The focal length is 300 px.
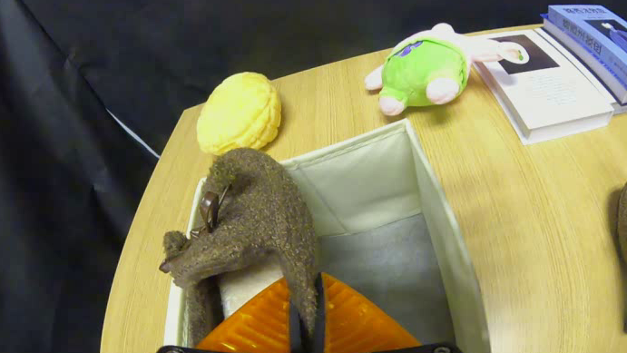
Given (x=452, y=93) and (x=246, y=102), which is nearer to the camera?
(x=452, y=93)

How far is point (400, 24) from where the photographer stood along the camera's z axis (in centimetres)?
59.2

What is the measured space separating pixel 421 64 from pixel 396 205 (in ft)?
0.697

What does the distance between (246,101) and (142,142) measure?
79.6 centimetres

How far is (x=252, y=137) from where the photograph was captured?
19.32 inches

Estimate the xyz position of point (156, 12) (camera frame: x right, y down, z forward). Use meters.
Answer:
(-0.419, -0.491, 0.593)

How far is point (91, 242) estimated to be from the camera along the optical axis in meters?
0.826

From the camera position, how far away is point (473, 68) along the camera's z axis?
439 millimetres

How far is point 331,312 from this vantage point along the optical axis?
10.8 cm

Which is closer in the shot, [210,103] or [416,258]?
[416,258]

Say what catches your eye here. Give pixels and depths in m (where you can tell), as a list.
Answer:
- table (554, 196): 0.269 m
- open box (445, 240)

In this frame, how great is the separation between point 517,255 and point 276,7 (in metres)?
0.711

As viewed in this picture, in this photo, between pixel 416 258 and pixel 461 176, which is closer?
pixel 416 258

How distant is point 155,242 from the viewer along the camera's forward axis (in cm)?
49.9

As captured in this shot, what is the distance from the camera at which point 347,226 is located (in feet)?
1.085

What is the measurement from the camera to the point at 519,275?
24.0 cm

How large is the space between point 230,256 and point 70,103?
0.998 meters

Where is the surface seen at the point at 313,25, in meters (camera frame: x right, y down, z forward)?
(0.001, -0.408, 0.623)
